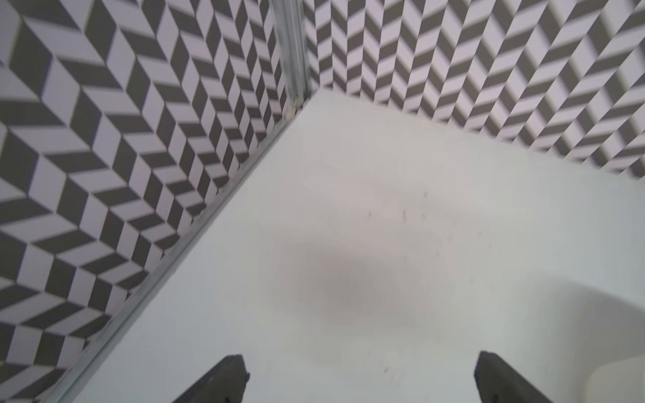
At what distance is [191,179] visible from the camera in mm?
339

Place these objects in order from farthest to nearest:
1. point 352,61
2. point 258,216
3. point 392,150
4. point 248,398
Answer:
1. point 352,61
2. point 392,150
3. point 258,216
4. point 248,398

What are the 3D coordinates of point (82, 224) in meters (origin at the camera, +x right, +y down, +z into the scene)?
(-0.224, 0.021, 0.246)

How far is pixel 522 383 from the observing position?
62 mm

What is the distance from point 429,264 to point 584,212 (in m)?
0.236

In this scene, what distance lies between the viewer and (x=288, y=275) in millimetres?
257

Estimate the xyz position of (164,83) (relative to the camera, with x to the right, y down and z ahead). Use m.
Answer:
(-0.161, -0.112, 0.271)

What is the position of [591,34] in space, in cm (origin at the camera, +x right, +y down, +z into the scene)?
(30.1, -17.6, 25.9)

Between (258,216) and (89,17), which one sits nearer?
(89,17)

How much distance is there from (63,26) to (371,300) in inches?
12.47

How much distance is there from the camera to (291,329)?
0.747 feet

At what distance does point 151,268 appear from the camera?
1.071ft

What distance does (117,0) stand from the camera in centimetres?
21.9

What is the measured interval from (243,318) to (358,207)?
170mm

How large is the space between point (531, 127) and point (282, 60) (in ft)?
1.318

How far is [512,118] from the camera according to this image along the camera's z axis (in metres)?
0.355

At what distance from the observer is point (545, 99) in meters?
0.319

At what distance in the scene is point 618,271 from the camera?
24.4cm

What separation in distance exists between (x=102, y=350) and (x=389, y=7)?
499 millimetres

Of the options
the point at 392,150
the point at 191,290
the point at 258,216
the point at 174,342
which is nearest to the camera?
the point at 174,342

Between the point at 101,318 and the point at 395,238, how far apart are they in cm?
34.6

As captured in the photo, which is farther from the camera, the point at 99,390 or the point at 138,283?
the point at 138,283
